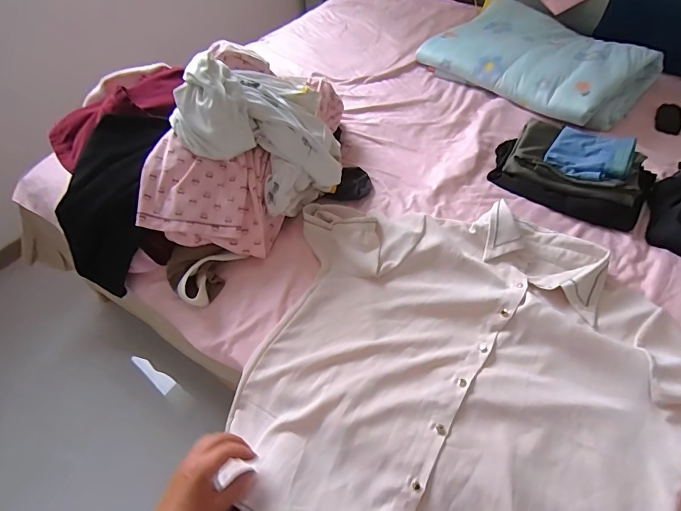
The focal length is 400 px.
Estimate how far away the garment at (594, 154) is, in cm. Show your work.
Edge pixels: (548, 149), (632, 164)
True size ≈ 17.2 cm
Size in pixels = sqrt((632 - 548)^2 + (164 - 149)^2) = 85 px
Distance = focal length * true size / size in pixels = 400 * 17.2 / 85 = 80.9 cm
